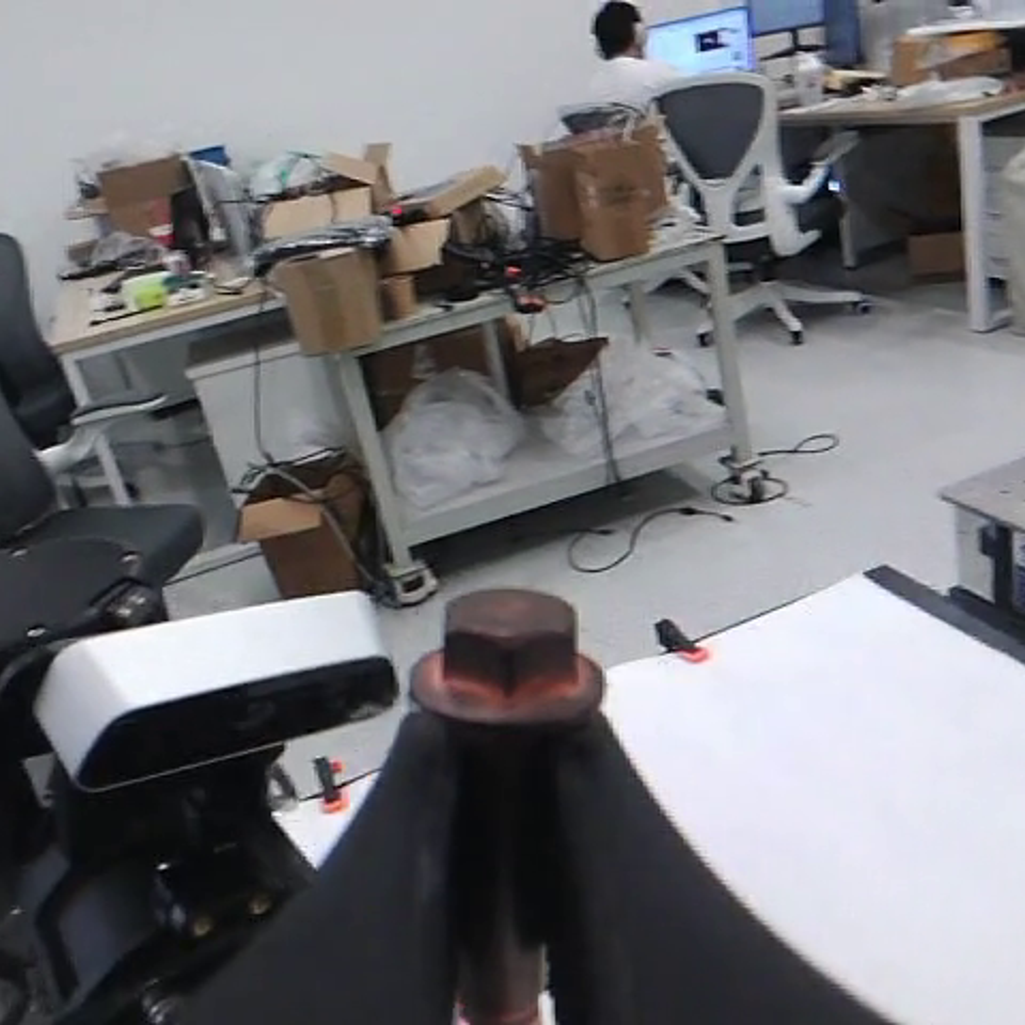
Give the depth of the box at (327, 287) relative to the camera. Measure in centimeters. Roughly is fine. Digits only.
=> 217
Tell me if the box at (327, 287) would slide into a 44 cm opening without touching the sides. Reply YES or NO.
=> YES.
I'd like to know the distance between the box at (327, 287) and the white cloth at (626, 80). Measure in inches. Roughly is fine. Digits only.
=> 78
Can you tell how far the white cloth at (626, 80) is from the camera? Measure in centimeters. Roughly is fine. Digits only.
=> 368
